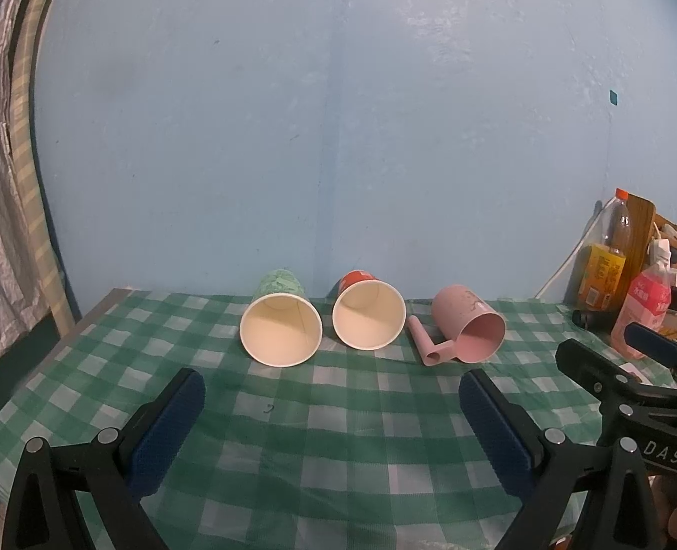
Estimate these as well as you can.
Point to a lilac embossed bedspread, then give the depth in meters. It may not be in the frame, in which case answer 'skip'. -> skip
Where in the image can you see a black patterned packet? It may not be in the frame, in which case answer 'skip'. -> skip
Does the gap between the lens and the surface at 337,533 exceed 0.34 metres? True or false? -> false
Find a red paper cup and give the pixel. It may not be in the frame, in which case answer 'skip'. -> 368,313
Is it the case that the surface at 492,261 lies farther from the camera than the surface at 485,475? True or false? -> true
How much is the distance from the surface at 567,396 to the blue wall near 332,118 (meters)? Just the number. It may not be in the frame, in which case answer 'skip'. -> 0.478
